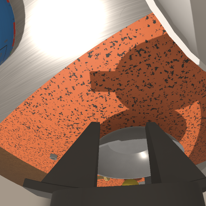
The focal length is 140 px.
**Question:** Along the viewing direction, how far away is the nut? (in cm) Return JSON.
**Answer:** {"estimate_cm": 22.4}

**Question:** Along the viewing direction, how far away is the bowl seen at column 126, row 153? (in cm) Return JSON.
**Answer:** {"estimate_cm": 20.8}

**Question:** Can you see if the bowl seen at column 126, row 153 is left of the fingertips? Return JSON.
**Answer:** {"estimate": false}

**Question:** Which way to the nut from the tool tip, left or right? Return JSON.
**Answer:** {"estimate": "left"}

